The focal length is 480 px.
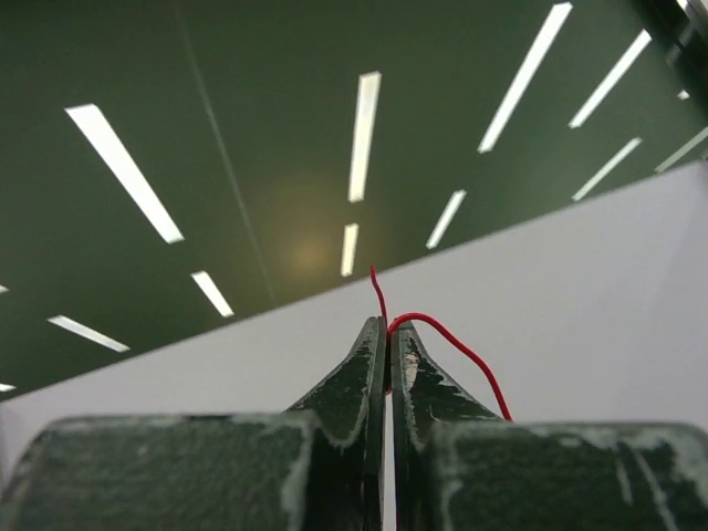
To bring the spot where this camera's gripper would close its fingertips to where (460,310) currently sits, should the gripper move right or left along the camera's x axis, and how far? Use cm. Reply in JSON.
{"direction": "right", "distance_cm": 15.5}

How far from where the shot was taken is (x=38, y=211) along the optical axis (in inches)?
40.85

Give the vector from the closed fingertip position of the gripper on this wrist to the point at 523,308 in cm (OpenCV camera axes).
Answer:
(25.8, 4.9, 58.7)

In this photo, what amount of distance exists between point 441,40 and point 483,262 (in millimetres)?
623

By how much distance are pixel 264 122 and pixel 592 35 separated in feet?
2.845

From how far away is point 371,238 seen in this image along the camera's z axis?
1.249 meters

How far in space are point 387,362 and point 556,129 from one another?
51.26 inches

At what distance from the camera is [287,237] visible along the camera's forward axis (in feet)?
3.910

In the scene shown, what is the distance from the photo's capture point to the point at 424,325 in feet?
2.381

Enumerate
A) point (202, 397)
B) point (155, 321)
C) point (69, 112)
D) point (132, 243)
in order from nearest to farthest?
point (202, 397)
point (69, 112)
point (132, 243)
point (155, 321)

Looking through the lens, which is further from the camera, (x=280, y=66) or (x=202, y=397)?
(x=280, y=66)

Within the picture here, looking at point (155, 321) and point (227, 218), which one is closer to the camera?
point (227, 218)

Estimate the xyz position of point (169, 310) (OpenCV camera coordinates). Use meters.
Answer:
(-0.448, 0.110, 1.213)

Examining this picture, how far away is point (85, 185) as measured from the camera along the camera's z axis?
1037mm

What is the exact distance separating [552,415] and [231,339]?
1.591 ft

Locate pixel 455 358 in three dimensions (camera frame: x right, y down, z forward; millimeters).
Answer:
(153, 141, 710)

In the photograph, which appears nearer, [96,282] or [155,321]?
[96,282]

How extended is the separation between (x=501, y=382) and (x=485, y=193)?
2.254 feet

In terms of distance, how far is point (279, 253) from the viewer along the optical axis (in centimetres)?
121.0

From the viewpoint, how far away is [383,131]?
44.88 inches

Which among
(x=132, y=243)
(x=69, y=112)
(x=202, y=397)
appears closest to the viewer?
(x=202, y=397)

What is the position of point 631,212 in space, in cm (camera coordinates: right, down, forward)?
(48.7, -9.2, 79.7)

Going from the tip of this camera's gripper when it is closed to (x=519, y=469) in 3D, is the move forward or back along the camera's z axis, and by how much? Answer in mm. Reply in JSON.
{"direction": "back", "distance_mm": 119}

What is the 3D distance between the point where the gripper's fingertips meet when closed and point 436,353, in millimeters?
587

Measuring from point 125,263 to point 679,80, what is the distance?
1537 millimetres

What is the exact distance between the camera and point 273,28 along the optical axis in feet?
3.479

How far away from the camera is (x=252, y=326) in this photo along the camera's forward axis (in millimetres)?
717
